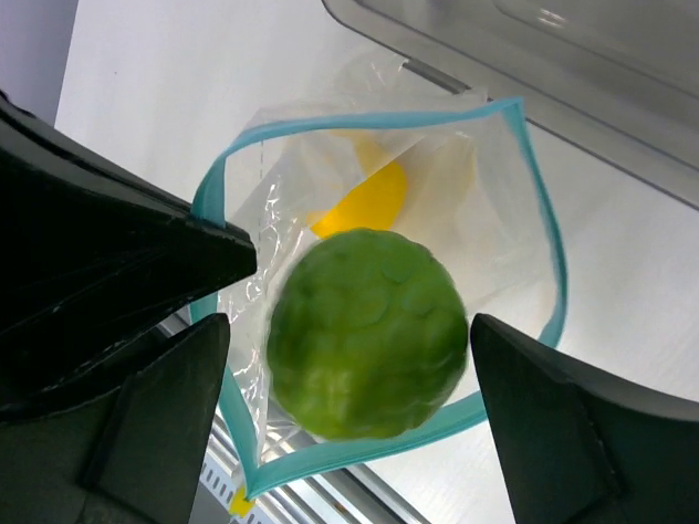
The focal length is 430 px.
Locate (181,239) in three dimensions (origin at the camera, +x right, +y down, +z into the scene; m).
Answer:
(-0.051, -0.007, 0.133)

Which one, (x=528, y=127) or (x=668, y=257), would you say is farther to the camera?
(x=528, y=127)

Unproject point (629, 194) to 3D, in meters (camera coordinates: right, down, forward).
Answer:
(0.168, -0.041, 0.256)

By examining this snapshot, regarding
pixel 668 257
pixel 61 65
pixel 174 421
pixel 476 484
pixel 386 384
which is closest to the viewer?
pixel 174 421

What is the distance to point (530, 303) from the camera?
0.29 meters

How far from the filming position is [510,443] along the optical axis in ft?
0.37

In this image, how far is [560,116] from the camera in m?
0.27

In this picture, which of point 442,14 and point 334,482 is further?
point 334,482

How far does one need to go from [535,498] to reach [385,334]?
58 millimetres

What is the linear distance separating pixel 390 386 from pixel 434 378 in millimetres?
15

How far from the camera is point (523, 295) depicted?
0.959ft

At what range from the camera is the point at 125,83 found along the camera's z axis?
0.47m

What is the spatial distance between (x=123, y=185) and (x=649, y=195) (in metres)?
0.27

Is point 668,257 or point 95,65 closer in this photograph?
point 668,257

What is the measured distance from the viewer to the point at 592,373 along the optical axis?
9.1 centimetres

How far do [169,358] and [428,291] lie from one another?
0.08 metres

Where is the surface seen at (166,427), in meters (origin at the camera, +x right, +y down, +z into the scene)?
(-0.042, 0.038, 0.099)

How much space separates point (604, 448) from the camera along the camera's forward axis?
7.0 centimetres

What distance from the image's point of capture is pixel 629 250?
0.851 ft

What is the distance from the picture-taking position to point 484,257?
303 millimetres

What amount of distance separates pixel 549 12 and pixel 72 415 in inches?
12.40

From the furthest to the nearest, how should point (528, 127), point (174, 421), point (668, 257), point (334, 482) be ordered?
1. point (334, 482)
2. point (528, 127)
3. point (668, 257)
4. point (174, 421)

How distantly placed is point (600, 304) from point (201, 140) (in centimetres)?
37.0
